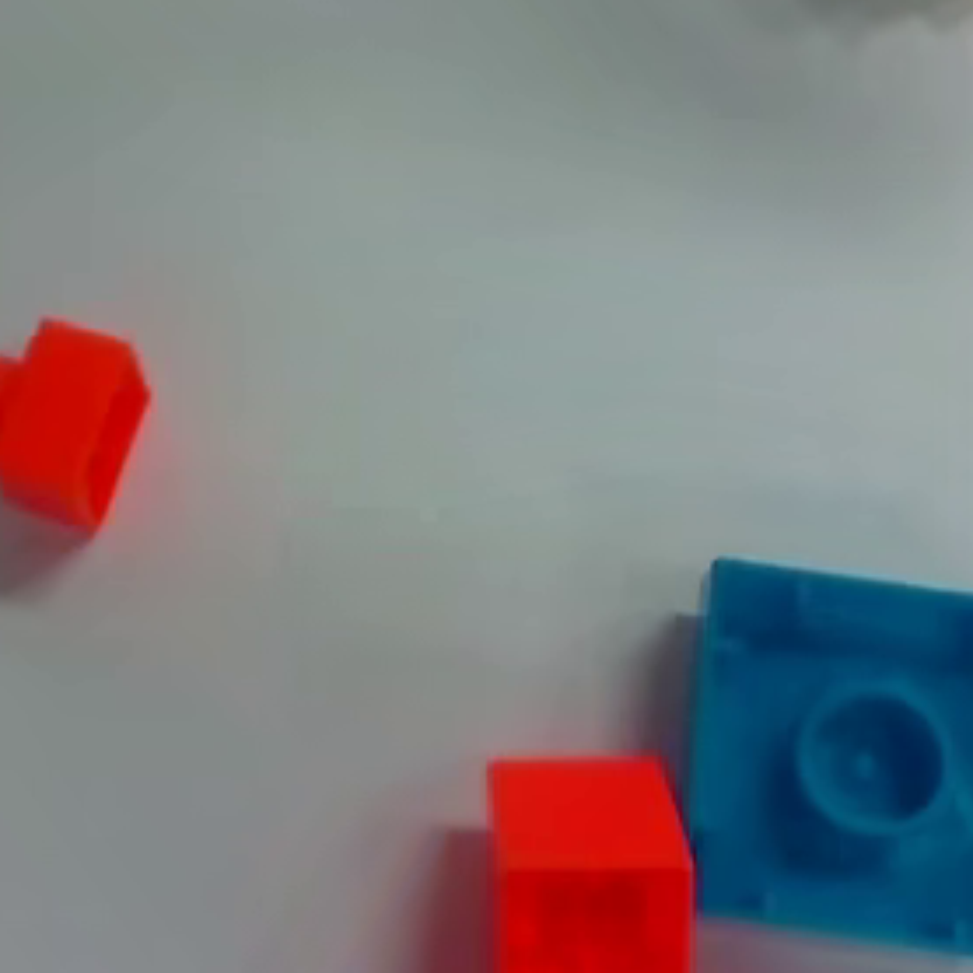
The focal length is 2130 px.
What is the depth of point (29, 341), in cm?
21.6
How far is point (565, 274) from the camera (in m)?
0.212
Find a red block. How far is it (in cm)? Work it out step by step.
Location: (589, 838)
Opposite edges: (498, 969), (687, 969)
Size in pixels = 687 - 498 = 189 px
Physical size: about 1.6 cm
Depth = focal length * physical size / size in pixels = 2130 * 1.6 / 189 = 18.0 cm
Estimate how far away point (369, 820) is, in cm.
20.2
